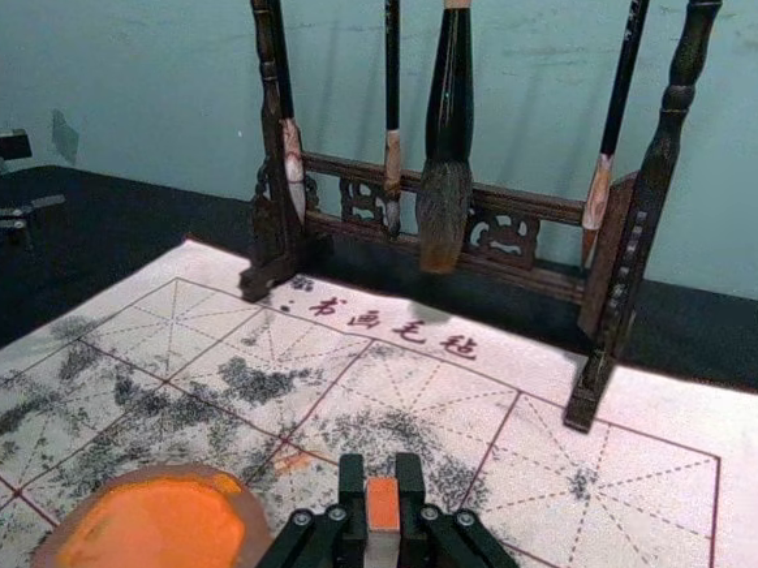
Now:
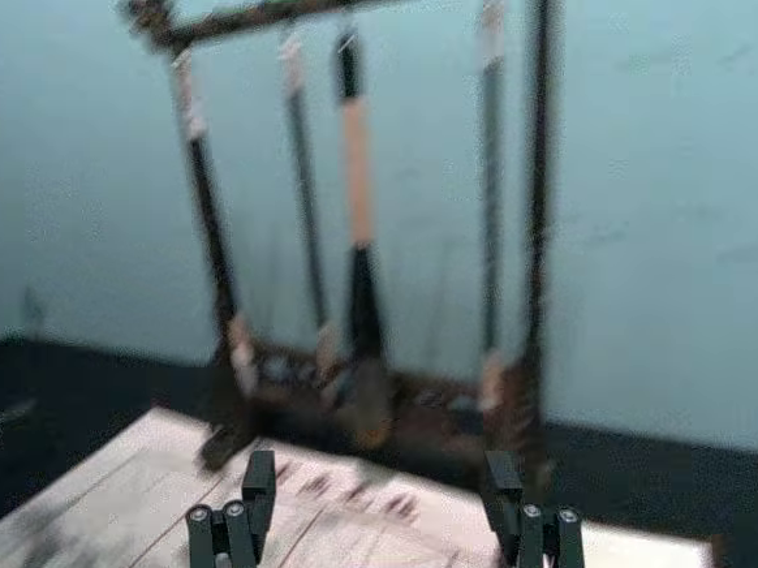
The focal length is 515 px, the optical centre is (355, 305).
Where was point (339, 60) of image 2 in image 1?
out of view
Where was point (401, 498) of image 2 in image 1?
[459, 339]
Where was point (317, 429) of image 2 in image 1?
[366, 267]
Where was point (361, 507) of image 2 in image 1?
[414, 343]
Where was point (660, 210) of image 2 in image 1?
out of view
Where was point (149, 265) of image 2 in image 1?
[187, 83]
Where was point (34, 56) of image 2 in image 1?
out of view
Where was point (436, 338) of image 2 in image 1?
[511, 176]
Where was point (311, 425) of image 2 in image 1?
[361, 263]
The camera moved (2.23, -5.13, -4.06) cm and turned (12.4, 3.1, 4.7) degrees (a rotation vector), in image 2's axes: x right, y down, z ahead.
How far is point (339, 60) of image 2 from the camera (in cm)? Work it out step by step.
In image 1: out of view, so can't triangulate
Depth by eye ≈ 27.8 cm
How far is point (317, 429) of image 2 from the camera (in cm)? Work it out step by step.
In image 1: (366, 267)
Lens distortion: small
Without the rotation = (366, 267) rotated by (-12.4, -3.1, -4.7) degrees = (339, 379)
Parallax in y = 379 - 429 = -50 px
Pixels from centre = 379 - 305 = 74 px
Depth = (focal length × move down - pixels from centre × move ahead) / parallax = (515 × (-5.13) - 74 × (-4.06)) / (-50) = (-2641.95 - (-300.44)) / (-50) = -2341.51 / (-50) = 46.8 cm
